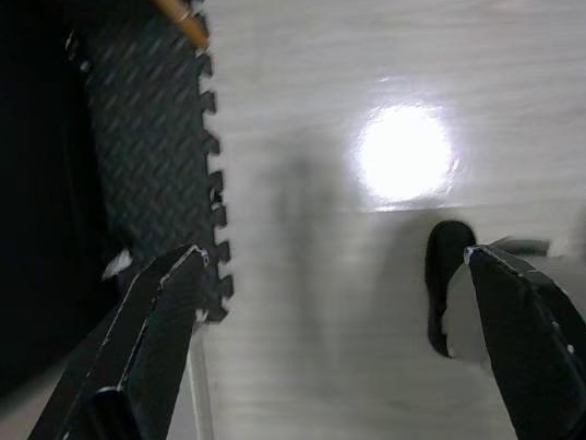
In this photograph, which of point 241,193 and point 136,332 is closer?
point 136,332

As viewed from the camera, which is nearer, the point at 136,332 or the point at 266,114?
the point at 136,332

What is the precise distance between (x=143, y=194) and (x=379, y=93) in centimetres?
35.7

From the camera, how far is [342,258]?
63.5 cm

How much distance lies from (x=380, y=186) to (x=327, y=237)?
0.339ft

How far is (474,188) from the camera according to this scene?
1.944 feet

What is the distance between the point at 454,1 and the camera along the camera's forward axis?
559mm

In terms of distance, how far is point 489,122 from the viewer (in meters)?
0.57

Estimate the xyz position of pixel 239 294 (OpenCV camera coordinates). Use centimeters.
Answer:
(-7.9, 10.9, 66.6)

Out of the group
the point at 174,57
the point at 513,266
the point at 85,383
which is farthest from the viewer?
the point at 174,57

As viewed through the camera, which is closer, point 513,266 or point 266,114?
point 513,266

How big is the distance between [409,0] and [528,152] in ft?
0.84

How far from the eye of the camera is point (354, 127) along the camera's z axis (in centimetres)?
60.4

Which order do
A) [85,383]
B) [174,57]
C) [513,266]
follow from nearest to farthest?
[85,383] < [513,266] < [174,57]

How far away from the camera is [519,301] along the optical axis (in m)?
0.09

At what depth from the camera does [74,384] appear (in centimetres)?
6.9

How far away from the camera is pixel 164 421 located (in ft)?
0.27

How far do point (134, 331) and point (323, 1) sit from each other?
0.60 metres

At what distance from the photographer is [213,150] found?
0.62m

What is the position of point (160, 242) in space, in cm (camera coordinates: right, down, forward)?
(-18.8, 3.2, 64.4)

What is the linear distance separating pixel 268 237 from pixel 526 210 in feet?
1.17

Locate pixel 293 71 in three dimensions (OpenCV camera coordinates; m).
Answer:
(0.000, -0.204, 0.603)

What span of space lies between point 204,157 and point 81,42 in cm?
22.8
